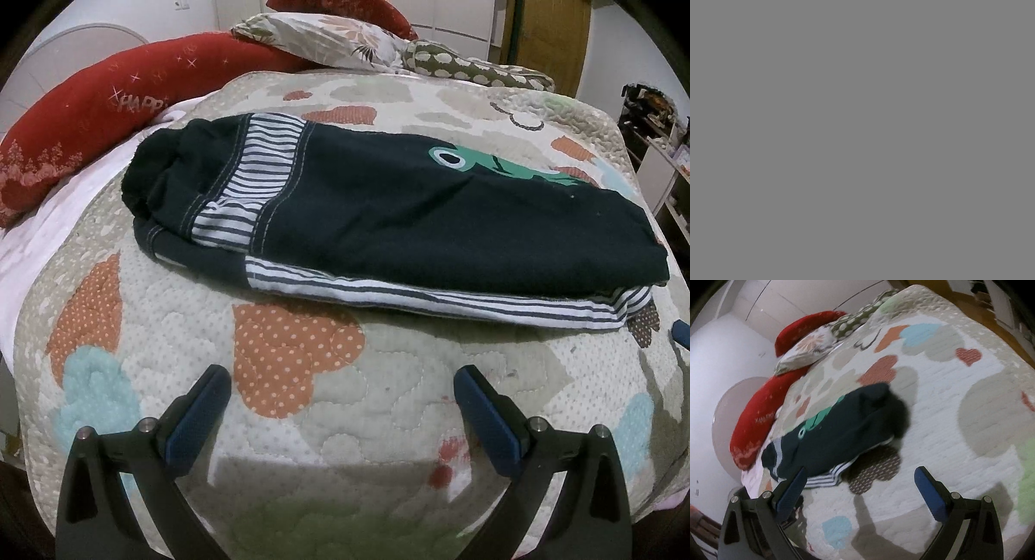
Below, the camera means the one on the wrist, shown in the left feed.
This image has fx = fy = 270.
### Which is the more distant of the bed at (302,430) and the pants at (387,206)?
Looks like the pants.

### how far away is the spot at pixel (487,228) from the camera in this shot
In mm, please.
Roughly 123 millimeters from the viewpoint.

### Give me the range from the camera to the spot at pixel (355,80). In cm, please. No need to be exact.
Somewhere near 36 centimeters.

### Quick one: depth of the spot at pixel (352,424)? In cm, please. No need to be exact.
The spot at pixel (352,424) sits about 9 centimeters away.

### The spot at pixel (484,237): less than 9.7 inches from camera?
Yes.

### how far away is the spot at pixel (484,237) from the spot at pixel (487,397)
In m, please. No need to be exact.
Roughly 0.08 meters in a straight line.

